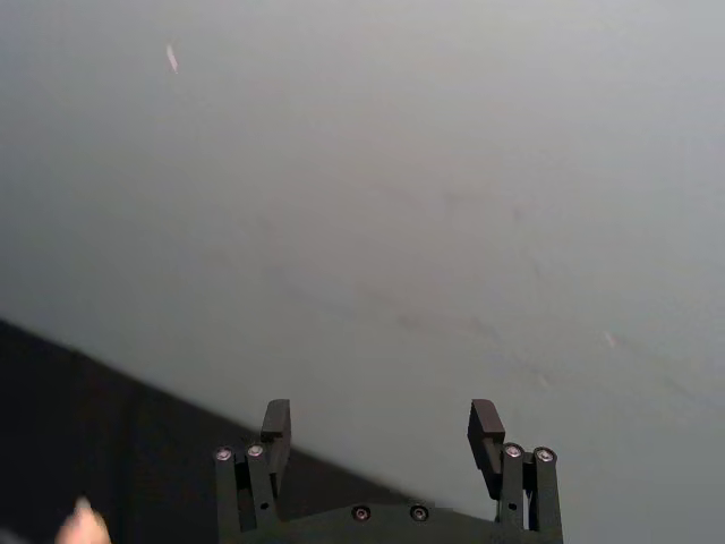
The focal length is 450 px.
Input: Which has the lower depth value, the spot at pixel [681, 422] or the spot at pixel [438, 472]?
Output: spot at pixel [681, 422]
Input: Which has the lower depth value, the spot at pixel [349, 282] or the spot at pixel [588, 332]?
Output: spot at pixel [588, 332]
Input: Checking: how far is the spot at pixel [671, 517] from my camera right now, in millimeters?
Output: 362
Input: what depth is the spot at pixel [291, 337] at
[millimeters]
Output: 449
